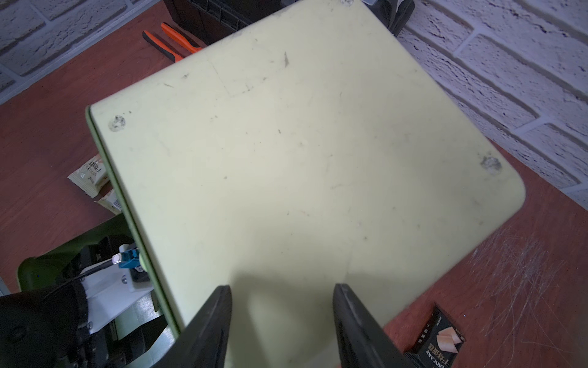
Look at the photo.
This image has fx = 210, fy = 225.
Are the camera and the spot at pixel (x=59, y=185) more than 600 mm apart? no
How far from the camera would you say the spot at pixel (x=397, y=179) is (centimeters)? 11.7 cm
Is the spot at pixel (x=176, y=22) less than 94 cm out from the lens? yes
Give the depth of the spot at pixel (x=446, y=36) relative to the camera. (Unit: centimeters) 34.7 cm
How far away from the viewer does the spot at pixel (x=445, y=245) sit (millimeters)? 108 mm
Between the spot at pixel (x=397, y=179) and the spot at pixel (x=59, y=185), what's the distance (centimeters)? 46.5 cm
